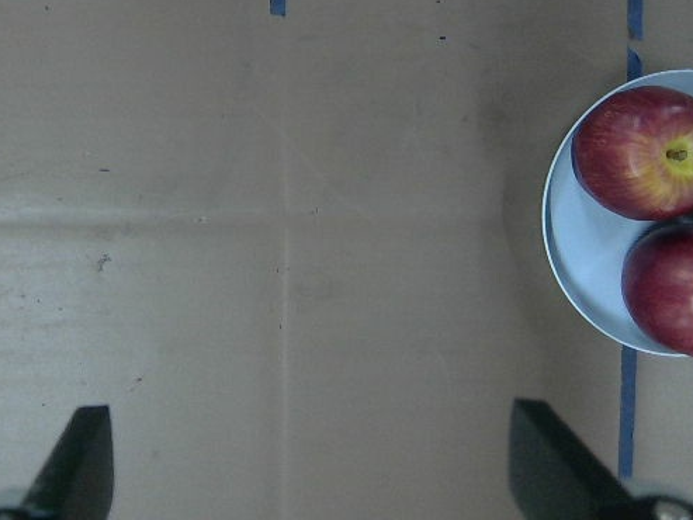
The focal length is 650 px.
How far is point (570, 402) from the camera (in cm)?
43.2
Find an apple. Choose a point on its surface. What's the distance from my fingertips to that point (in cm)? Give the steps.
Where the fingertips would meet: at (308, 422), depth ~ 16.0 cm
Apple: at (638, 146), depth ~ 35.8 cm
Ahead = object depth - fingertip depth = 35.8 - 16.0 = 19.8 cm
Right of the fingertips ~ 19.6 cm
Down from the fingertips ~ -7.7 cm
Straight-line distance = sqrt(ahead**2 + right**2 + down**2) = sqrt(19.8**2 + 19.6**2 + (-7.7)**2) = 28.9 cm
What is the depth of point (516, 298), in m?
0.430
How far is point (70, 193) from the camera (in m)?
0.425
